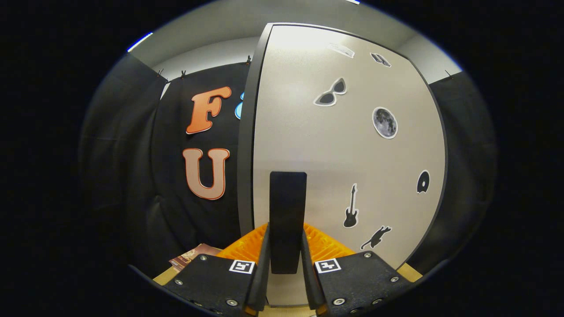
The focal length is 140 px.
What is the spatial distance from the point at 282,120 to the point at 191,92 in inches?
34.02

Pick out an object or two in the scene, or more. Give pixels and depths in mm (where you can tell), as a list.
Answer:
- moon [384,123]: 152 mm
- disc [423,182]
- upright black handle [287,215]: 118 mm
- cat [376,237]: 153 mm
- shoe cabinet door [348,149]: 153 mm
- brown booklet [190,257]

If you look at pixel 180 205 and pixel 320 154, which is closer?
pixel 320 154

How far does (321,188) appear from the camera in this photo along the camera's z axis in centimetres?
15.4

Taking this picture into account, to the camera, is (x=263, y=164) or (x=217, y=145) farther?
(x=217, y=145)

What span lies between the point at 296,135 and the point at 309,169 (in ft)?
0.145

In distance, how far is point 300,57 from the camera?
154mm

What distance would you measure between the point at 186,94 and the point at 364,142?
3.187 feet

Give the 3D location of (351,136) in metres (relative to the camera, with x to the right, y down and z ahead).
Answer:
(0.076, -0.037, 0.153)

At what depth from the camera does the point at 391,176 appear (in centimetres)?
15.2

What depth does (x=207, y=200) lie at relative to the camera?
644 millimetres

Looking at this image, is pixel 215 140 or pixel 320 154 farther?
pixel 215 140

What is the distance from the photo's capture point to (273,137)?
6.18 inches

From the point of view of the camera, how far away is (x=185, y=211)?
651mm

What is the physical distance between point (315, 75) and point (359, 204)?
0.650ft

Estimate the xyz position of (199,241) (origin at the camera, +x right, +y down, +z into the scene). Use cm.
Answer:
(-54.2, 56.1, 65.9)

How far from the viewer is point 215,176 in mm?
636

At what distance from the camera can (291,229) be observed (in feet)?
0.385
